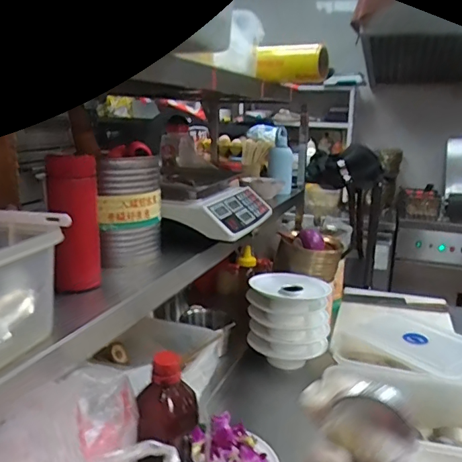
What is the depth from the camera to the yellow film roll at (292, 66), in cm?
122.0
